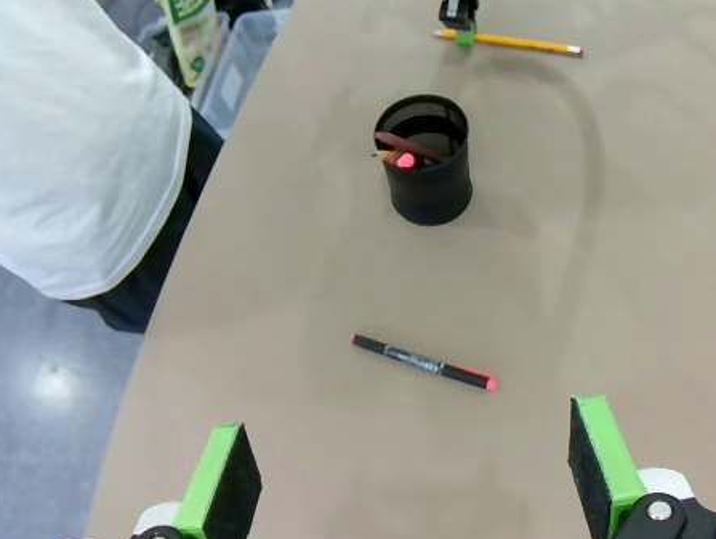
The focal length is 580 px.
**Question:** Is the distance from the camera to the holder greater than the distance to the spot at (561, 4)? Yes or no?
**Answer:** no

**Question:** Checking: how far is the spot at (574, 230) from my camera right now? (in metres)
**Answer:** about 0.534 meters

